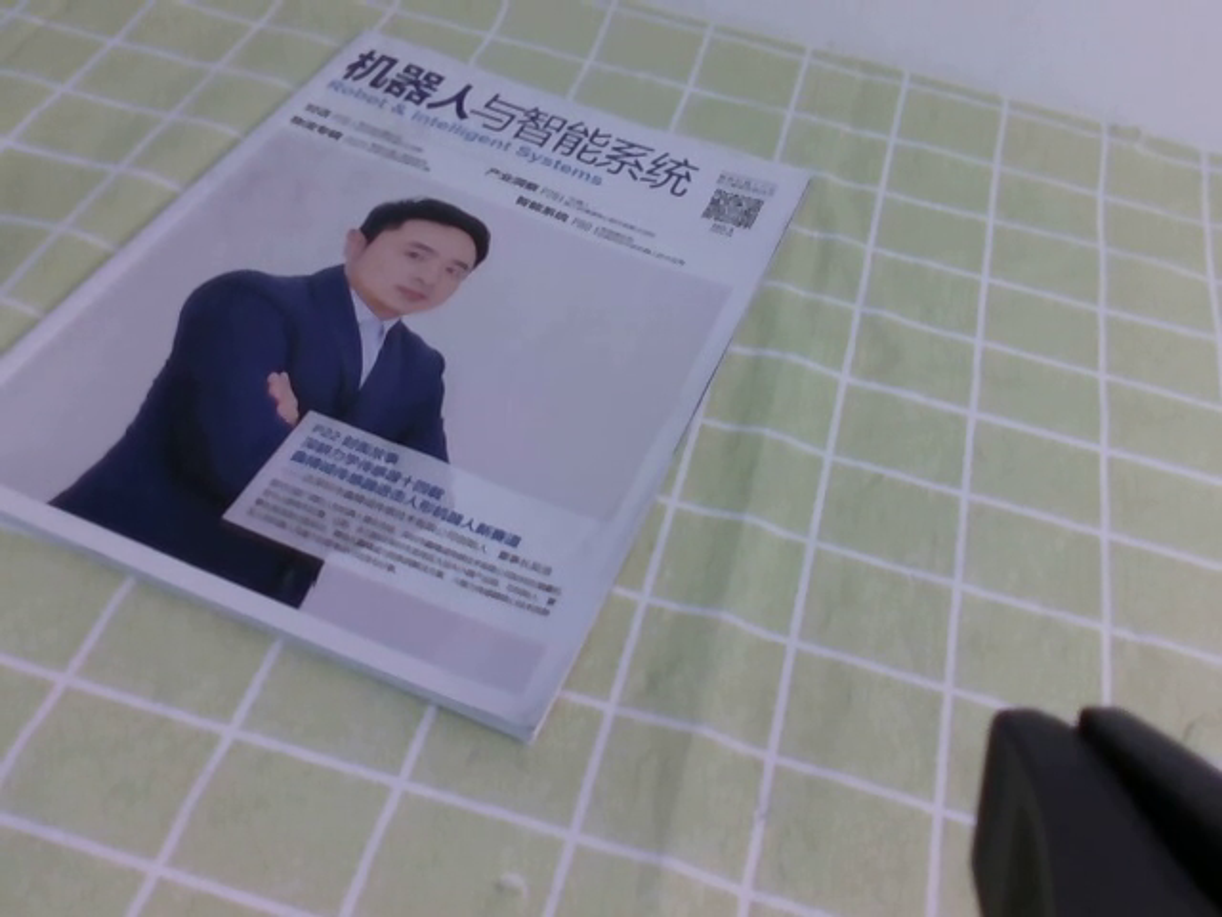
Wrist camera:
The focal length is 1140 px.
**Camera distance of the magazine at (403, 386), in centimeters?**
40.2 cm.

